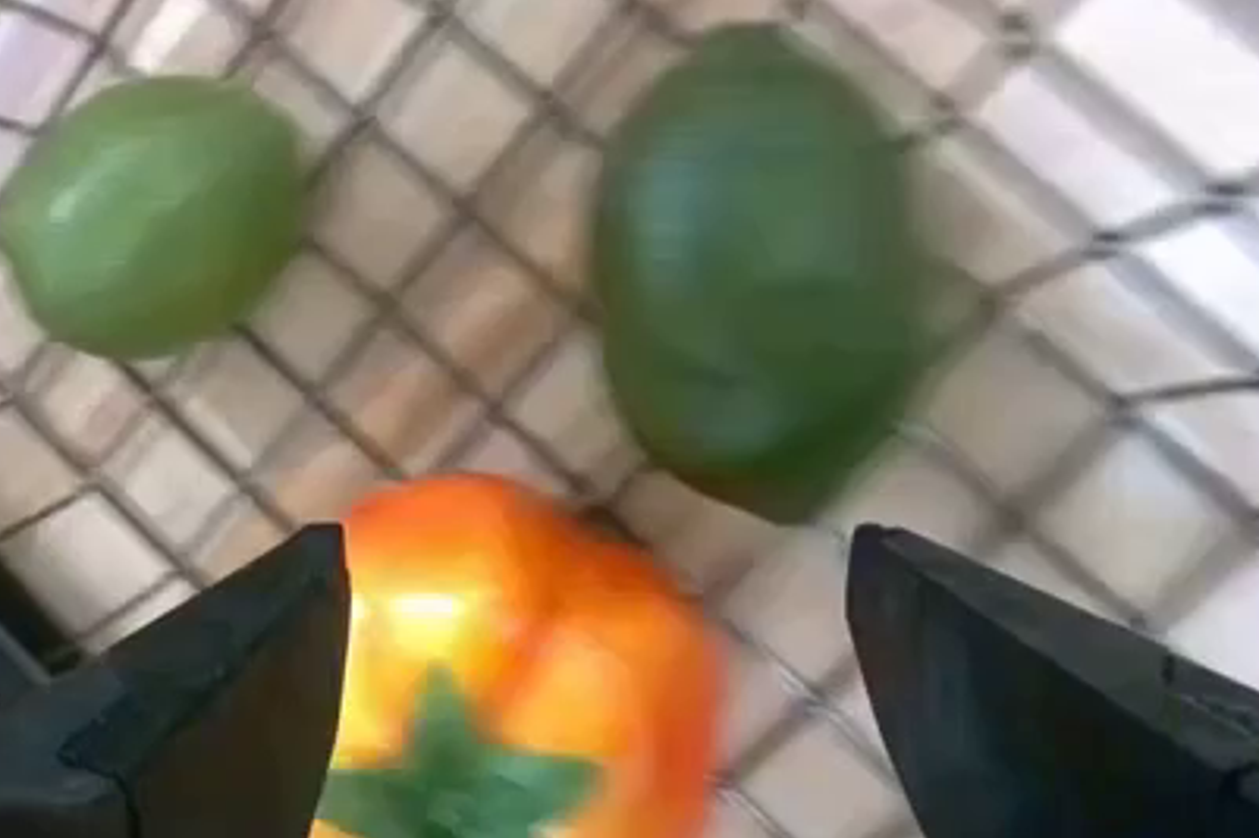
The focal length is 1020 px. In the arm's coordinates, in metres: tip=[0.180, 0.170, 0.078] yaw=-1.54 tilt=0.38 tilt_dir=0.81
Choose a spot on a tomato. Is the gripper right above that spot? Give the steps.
Tomato: pixel (513, 604)
Going straight down, the gripper lands at: (664, 490)
Error right in the image ≈ -0.019 m
Error up in the image ≈ -0.015 m
Image right, in the arm's axes = (cos(yaw), sin(yaw)) = (cos(-1.54), sin(-1.54)) = (0.031, -1.000)
Image up, in the arm's axes = (-sin(yaw), cos(yaw)) = (1.000, 0.031)
Move = error right × image right + error up × image up = -0.019 × (0.031, -1.000) + (-0.015) × (1.000, 0.031) = (-0.016, 0.019) m
Target = tip + move = (0.180, 0.170) + (-0.016, 0.019) = (0.164, 0.189) m
Distance to move = √((-0.016)² + 0.019²) = 0.025 m
Lined up (within 0.02 m)? 0.025 ≥ 0.02, so no
